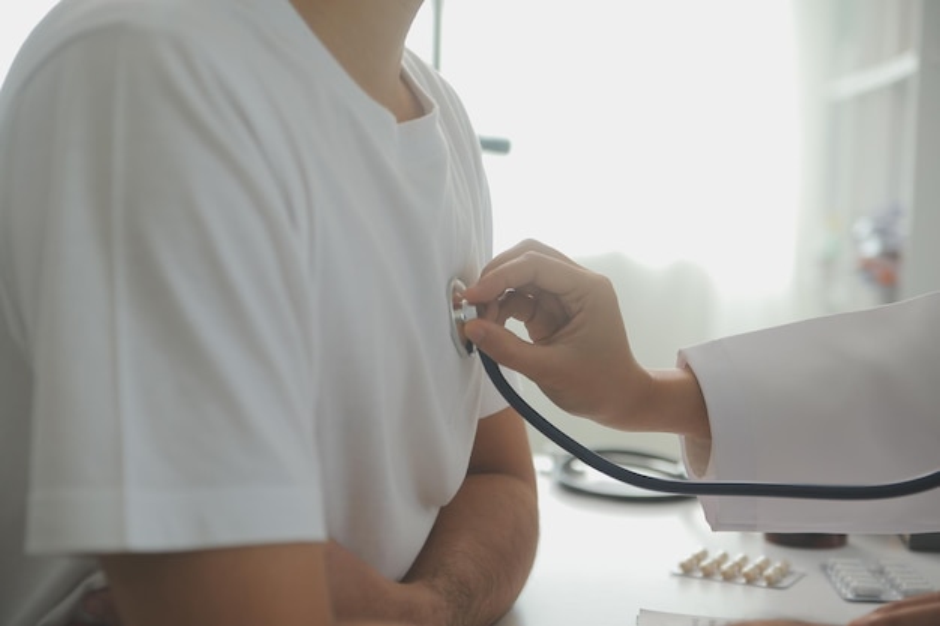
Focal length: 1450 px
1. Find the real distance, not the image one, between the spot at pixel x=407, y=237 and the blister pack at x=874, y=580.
404 mm.
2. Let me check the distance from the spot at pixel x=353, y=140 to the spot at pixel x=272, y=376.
167 mm.
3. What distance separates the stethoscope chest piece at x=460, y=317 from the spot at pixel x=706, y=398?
204 mm.
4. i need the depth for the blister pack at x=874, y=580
960 mm.
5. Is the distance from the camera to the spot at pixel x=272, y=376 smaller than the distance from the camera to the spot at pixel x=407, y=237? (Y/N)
Y.
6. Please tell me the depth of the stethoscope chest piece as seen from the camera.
841 mm.
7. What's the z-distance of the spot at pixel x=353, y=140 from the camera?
777 mm.
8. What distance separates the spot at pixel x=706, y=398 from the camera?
953 mm.
